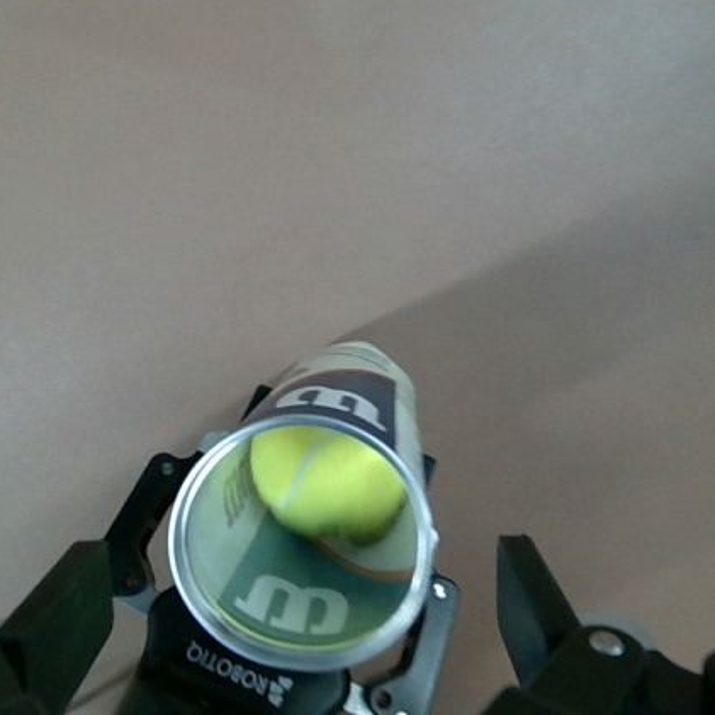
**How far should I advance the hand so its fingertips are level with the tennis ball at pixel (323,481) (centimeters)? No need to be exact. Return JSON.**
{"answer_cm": 8}

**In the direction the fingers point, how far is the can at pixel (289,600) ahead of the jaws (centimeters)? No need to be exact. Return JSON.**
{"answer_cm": 6}

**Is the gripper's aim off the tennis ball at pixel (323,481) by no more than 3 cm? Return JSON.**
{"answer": true}

